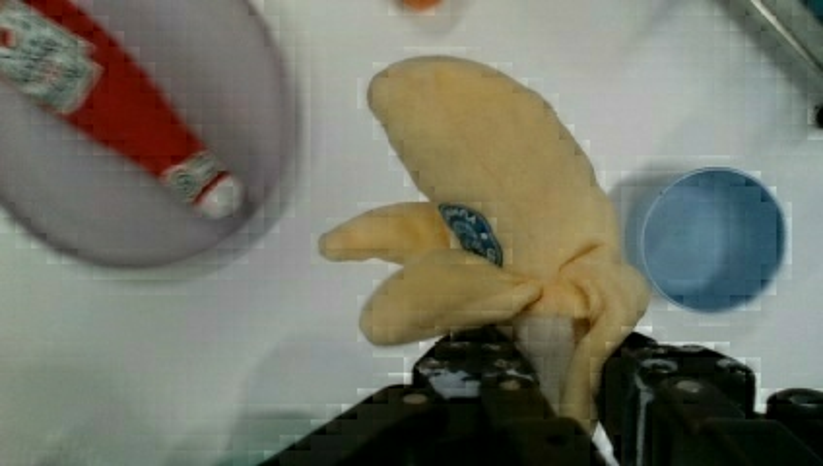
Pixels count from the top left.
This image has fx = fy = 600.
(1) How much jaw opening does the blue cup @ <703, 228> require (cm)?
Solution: Approx. 10.8 cm.
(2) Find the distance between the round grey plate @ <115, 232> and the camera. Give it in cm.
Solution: Approx. 46.5 cm.
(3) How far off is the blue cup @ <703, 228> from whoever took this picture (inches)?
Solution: Approx. 18.4 in.
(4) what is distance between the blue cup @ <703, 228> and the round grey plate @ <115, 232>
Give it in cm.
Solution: Approx. 45.6 cm.
